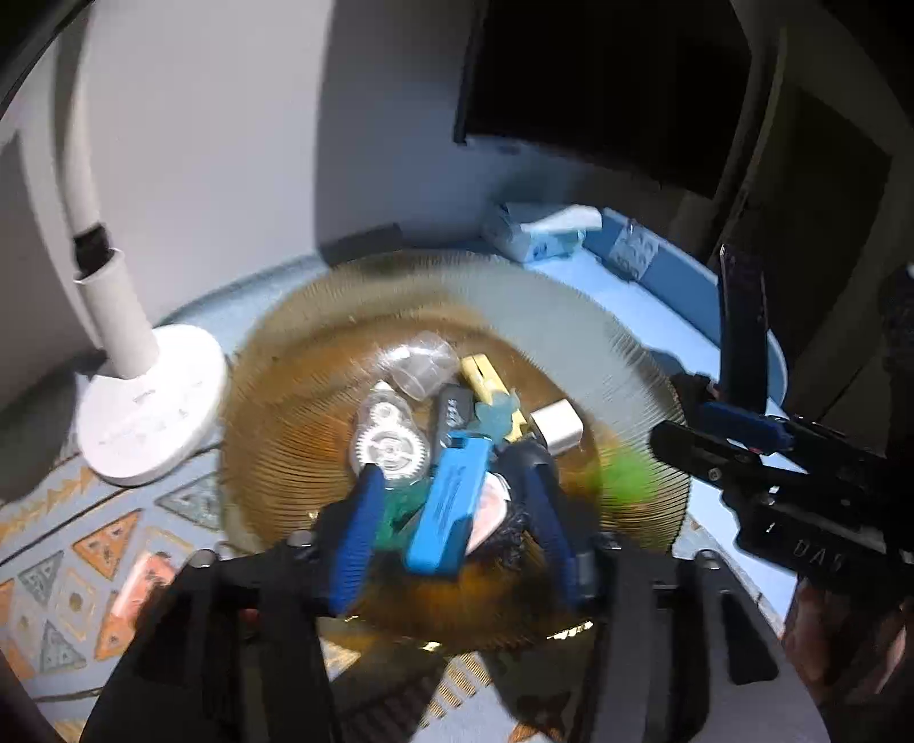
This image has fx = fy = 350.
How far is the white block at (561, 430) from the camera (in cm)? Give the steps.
Physical size ≈ 3.3 cm
Edge pixels: (549, 405), (571, 449)
Apparent size = √((571 − 549)² + (449 − 405)²) = 49 px
Distance = focal length × physical size ÷ apparent size = 350 × 3.3 ÷ 49 = 23.6 cm
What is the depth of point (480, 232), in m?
0.47
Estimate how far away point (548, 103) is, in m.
0.24
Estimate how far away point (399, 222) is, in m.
0.38
